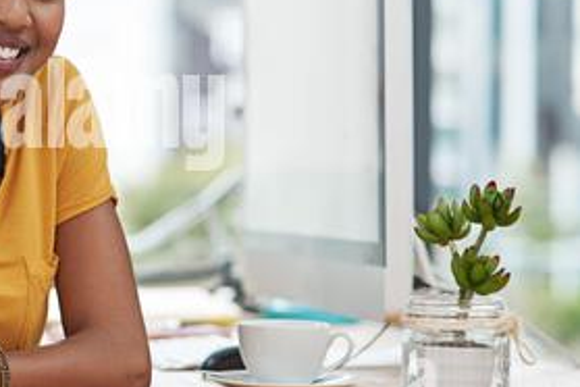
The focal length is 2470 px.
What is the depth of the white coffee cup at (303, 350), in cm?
241.3
